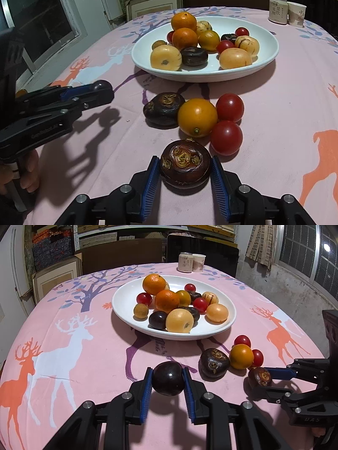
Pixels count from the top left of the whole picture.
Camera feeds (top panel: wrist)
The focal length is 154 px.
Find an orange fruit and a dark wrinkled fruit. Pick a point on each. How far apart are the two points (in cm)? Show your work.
Orange fruit: at (197, 117), depth ≈ 13.0 cm
Dark wrinkled fruit: at (163, 108), depth ≈ 15.7 cm
Gap in the image plane ≈ 3.4 cm
Depth gap = 15.7 - 13.0 = 2.7 cm
Total distance = sqrt(gap in the image plane^2 + depth gap^2) = sqrt(3.4^2 + 2.7^2) = 4.3 cm
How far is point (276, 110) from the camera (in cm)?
15.6
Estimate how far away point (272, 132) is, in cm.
14.0
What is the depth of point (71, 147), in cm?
16.9
